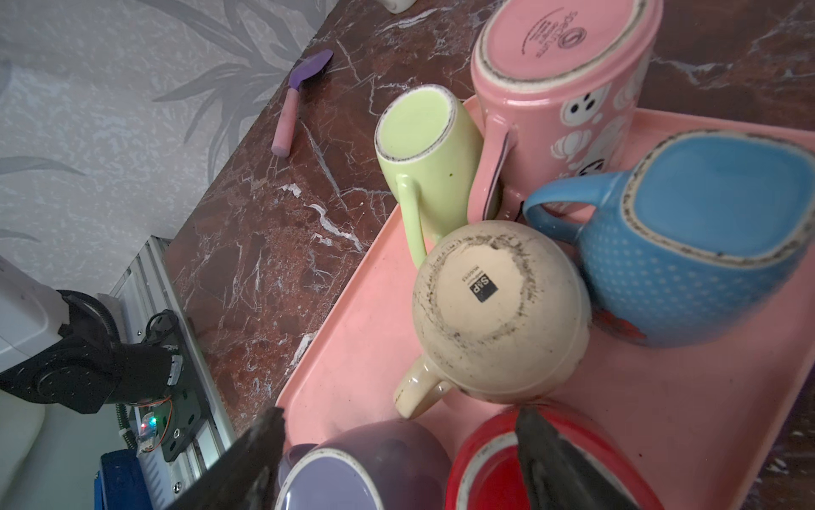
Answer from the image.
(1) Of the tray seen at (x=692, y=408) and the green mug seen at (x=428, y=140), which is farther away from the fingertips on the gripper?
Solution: tray
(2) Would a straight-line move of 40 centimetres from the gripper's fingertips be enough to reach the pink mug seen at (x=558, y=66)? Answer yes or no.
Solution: Yes
